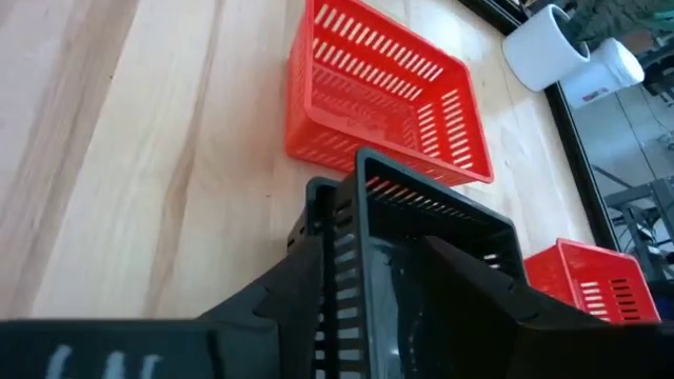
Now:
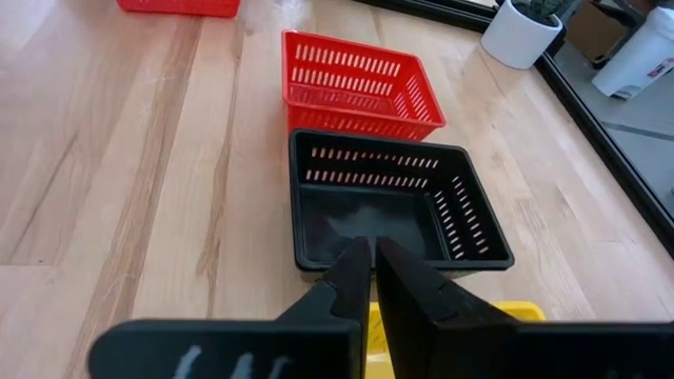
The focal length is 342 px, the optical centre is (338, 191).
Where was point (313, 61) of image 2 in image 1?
[336, 33]
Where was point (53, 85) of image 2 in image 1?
out of view
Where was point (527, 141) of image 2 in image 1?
[532, 185]
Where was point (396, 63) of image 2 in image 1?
[439, 66]
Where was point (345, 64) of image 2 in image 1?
[377, 50]
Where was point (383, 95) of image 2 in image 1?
[407, 99]
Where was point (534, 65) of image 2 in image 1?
[544, 90]
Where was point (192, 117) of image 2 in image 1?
[134, 83]
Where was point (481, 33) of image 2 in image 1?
[504, 34]
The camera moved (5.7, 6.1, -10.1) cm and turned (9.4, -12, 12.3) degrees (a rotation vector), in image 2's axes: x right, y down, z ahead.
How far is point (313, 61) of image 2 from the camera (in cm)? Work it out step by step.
In image 1: (336, 33)
Lens distortion: small
With the camera's turn undone = (336, 33) rotated by (-9.4, 12, -12.3) degrees = (380, 92)
Shift in x = 380 − 313 = 67 px
Pixels from centre = 380 − 338 = 42 px
Depth = (focal length × move right − pixels from centre × move ahead) ÷ shift = (342 × 5.7 − 42 × (-10.1)) ÷ 67 = (1949.4 − (-424.2)) ÷ 67 = 2373.6 ÷ 67 = 35.4 cm
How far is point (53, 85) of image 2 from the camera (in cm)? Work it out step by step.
In image 1: out of view, so can't triangulate
Depth ≈ 28.8 cm
